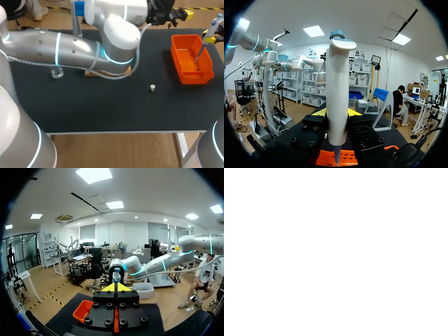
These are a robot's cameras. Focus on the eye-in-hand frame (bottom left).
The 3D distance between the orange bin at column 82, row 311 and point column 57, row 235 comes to 5.08 metres.
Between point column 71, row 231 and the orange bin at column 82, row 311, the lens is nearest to the orange bin at column 82, row 311.
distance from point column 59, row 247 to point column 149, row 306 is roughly 2.97 metres
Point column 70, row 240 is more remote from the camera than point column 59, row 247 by 2.69 metres.
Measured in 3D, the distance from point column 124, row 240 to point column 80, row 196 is 3.79 metres.
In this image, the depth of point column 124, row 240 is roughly 4.83 metres.
